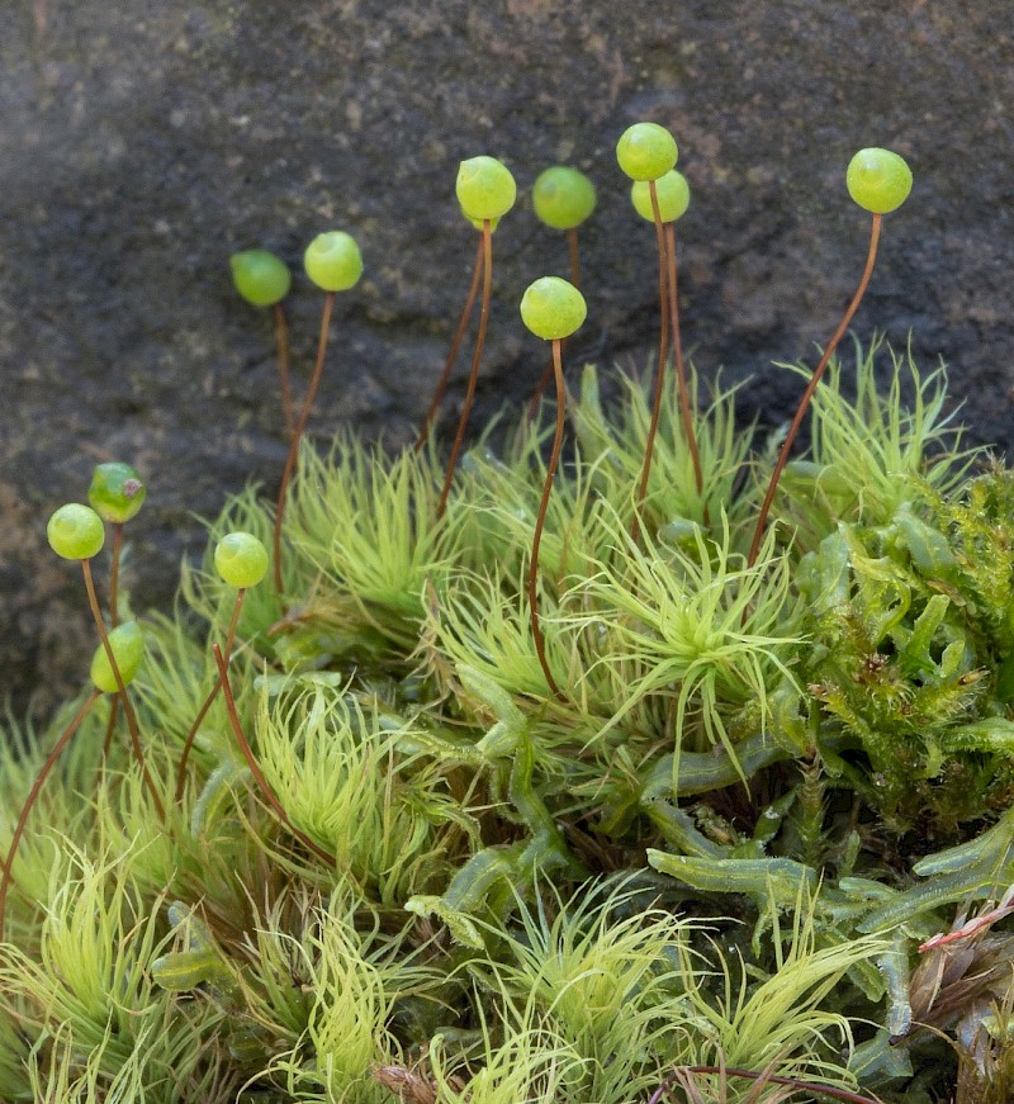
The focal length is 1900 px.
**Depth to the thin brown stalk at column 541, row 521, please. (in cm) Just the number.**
5.3

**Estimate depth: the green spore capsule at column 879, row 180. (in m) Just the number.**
0.052

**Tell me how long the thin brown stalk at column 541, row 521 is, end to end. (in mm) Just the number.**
10

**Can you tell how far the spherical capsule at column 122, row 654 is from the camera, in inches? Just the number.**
2.2

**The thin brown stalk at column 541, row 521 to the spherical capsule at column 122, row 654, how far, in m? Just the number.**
0.013

